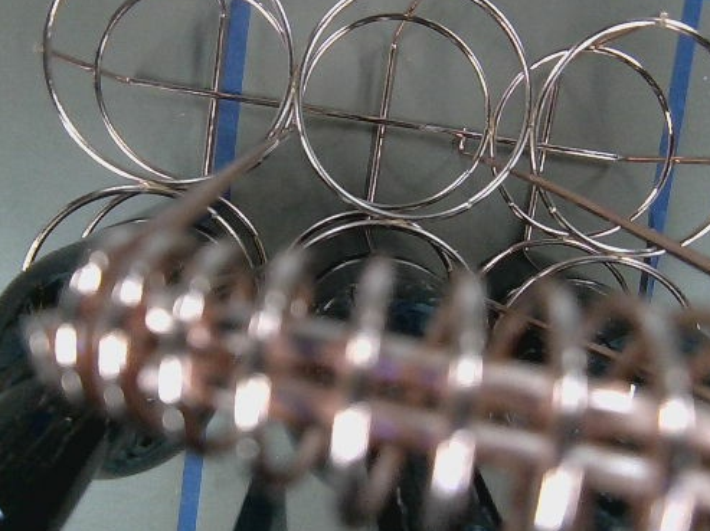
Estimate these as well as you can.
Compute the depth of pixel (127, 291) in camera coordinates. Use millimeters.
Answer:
roughly 104 millimeters
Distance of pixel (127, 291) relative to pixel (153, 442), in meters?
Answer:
roughly 0.100 meters
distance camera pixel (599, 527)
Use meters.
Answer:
roughly 0.173 meters
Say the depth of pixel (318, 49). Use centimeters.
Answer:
roughly 33.6 centimeters
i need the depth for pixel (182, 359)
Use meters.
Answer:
roughly 0.103 meters
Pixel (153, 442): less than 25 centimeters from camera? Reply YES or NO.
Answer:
YES
